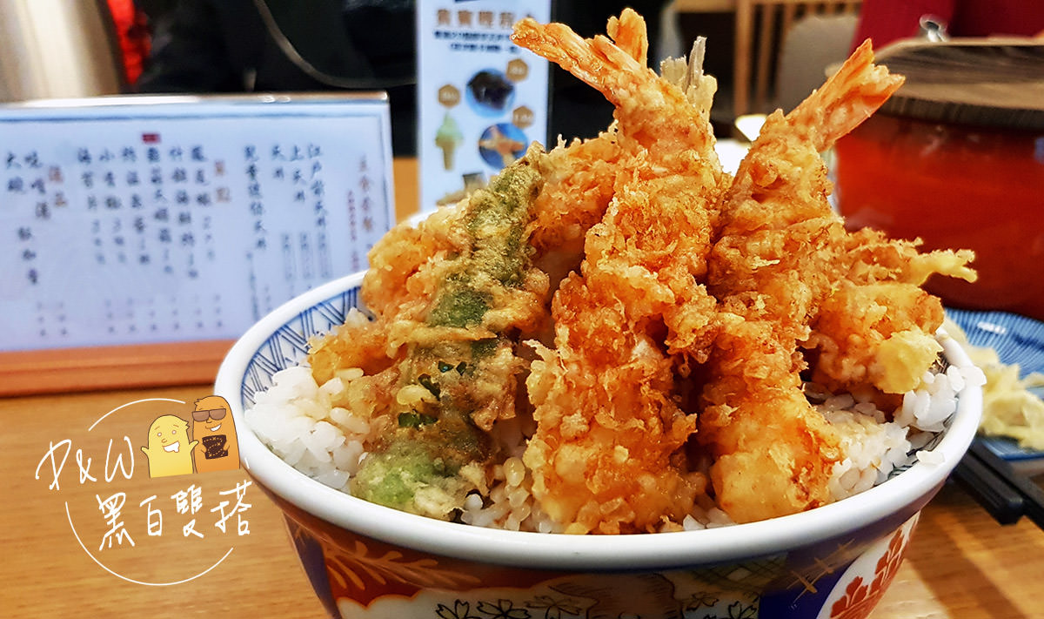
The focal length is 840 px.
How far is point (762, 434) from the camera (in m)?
0.191
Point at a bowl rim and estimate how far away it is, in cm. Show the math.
Location: (574, 544)
Endpoints: (245, 466), (929, 497)
Size in pixels = sqrt((929 - 245)^2 + (497 - 466)^2) = 685 px
Actual size ≈ 14.0 cm
Depth = focal length * actual size / size in pixels = 840 * 14.0 / 685 = 17.2 cm
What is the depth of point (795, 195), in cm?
21.9
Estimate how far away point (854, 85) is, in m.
0.229
